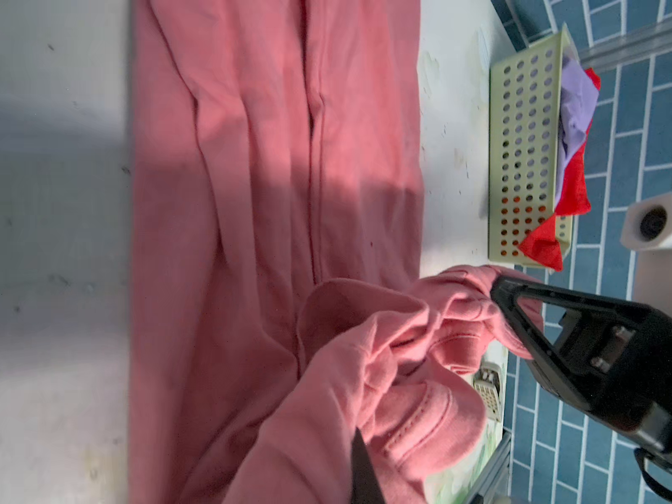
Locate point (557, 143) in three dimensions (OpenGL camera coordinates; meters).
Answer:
(0.284, 0.128, -0.369)

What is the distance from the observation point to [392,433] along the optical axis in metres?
0.110

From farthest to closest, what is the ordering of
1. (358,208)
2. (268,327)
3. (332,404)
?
(358,208)
(268,327)
(332,404)

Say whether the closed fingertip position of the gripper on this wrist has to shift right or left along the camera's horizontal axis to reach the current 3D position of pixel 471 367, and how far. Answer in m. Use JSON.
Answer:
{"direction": "right", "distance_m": 0.077}

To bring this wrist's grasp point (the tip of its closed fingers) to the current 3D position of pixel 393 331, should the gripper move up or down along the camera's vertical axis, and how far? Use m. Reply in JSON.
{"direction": "up", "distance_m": 0.026}

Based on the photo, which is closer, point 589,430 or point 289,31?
point 289,31

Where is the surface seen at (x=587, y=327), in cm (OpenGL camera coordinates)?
(13.5, -3.8, -14.9)

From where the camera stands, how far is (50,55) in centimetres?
10.8

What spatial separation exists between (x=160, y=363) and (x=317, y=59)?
0.172 meters

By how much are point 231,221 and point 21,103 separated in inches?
3.08

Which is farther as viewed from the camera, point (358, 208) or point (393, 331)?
point (358, 208)

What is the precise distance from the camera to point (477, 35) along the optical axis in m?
0.385

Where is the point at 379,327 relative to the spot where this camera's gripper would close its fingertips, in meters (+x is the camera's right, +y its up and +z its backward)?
(0.018, 0.028, -0.021)

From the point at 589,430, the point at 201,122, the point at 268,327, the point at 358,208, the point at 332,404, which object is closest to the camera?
the point at 332,404

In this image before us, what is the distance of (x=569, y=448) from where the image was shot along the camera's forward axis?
1.826ft

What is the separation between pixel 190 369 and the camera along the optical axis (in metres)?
0.133

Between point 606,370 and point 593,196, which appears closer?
point 606,370

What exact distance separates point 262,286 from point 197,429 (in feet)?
0.237

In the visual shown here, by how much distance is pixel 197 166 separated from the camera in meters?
0.132

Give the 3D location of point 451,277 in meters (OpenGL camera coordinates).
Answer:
(0.066, -0.014, -0.162)

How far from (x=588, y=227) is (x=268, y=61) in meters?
0.658

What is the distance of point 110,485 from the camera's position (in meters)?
0.121

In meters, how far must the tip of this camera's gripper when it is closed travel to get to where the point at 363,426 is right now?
0.015

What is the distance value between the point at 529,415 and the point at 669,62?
0.653 m

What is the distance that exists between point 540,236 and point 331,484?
432 millimetres

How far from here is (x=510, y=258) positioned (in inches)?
16.90

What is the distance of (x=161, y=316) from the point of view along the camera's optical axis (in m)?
0.123
